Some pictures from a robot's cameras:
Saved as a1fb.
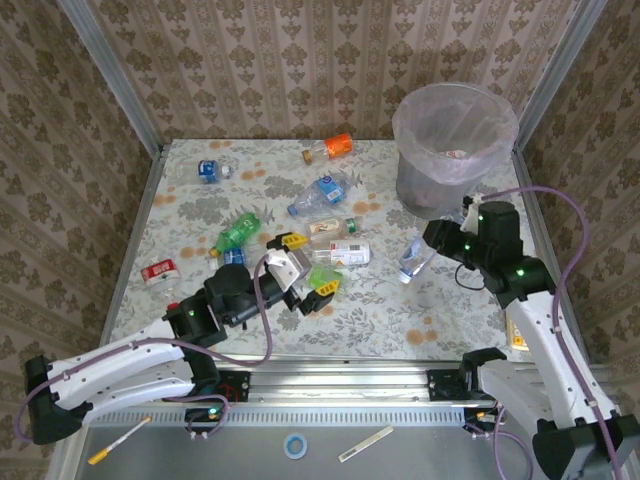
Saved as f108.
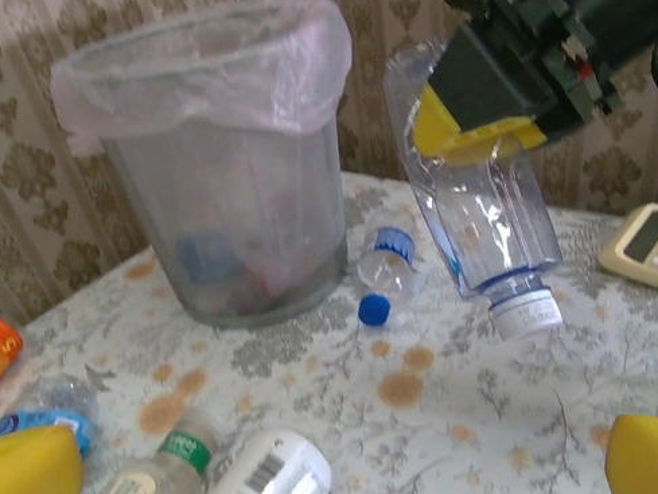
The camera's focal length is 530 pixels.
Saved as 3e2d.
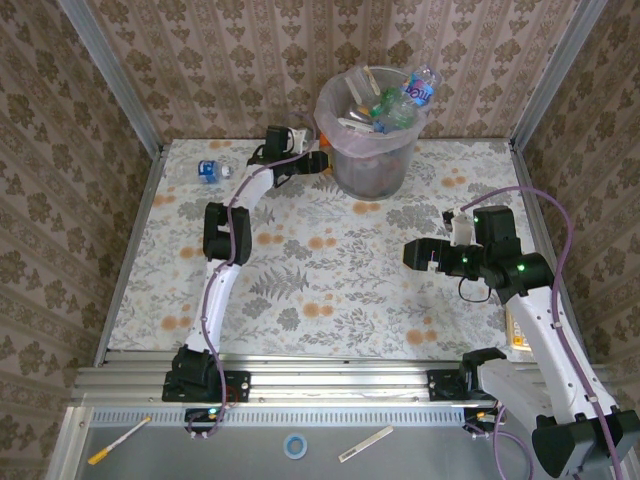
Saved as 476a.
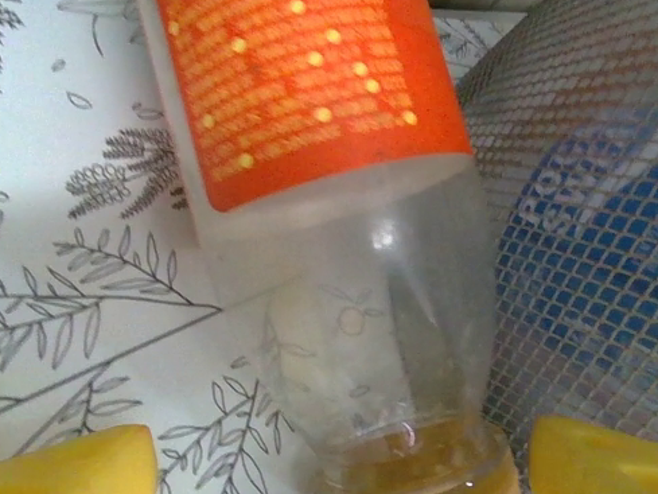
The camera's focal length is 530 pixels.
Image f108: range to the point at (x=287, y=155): 460 mm
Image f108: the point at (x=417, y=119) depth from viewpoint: 296 mm
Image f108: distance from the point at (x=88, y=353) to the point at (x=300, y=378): 252 mm
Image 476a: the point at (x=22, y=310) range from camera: 99 mm
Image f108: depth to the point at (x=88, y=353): 572 mm
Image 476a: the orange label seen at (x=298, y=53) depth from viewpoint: 87 mm
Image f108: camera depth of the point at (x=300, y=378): 491 mm
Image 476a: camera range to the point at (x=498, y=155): 125 mm
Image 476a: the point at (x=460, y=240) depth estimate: 94 mm
